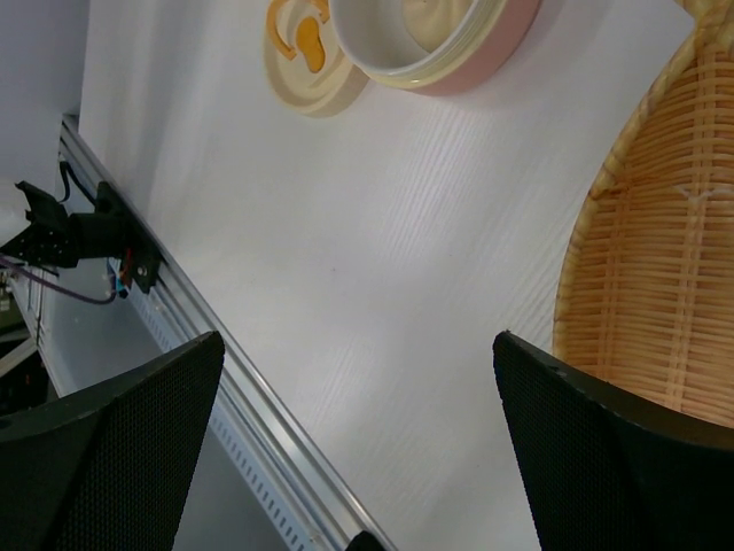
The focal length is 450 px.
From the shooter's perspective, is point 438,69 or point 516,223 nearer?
point 438,69

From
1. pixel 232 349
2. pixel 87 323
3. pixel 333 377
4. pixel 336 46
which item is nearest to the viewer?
pixel 336 46

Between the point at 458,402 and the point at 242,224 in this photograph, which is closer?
the point at 458,402

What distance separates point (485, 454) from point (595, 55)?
0.244m

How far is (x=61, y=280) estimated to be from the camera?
868 mm

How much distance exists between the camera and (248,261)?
1.487 feet

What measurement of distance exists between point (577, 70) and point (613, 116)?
1.25 inches

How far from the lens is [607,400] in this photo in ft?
0.295

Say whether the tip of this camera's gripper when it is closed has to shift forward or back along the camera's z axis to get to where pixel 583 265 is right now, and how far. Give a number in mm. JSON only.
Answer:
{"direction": "forward", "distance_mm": 70}

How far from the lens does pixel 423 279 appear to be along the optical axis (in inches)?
12.41

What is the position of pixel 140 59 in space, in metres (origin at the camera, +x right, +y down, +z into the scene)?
(-0.284, -0.277, 0.558)

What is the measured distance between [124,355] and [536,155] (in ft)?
2.218

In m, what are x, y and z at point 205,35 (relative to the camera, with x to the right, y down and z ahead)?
(-0.165, -0.250, 0.456)

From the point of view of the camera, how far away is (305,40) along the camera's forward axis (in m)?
0.336

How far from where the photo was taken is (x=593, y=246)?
215 millimetres

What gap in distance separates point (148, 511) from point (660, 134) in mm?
224

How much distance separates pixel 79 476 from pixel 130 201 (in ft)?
2.096

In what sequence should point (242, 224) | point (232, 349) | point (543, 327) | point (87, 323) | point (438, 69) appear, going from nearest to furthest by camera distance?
1. point (438, 69)
2. point (543, 327)
3. point (242, 224)
4. point (232, 349)
5. point (87, 323)

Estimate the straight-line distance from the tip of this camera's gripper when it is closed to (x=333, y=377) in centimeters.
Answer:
25.0

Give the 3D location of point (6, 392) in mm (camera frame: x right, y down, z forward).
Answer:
(-2324, 725, 2864)

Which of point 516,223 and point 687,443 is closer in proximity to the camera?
point 687,443

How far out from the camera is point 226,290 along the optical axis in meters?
0.486

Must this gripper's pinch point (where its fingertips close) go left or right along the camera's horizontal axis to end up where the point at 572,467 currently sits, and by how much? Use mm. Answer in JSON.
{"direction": "right", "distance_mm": 47}

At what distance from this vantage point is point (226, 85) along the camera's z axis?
0.442 m

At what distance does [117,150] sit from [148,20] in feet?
0.622

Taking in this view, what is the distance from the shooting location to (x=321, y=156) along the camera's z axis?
0.367 m

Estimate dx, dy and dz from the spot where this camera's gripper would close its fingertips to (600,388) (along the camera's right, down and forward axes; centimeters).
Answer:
(5.5, 0.4, -5.2)
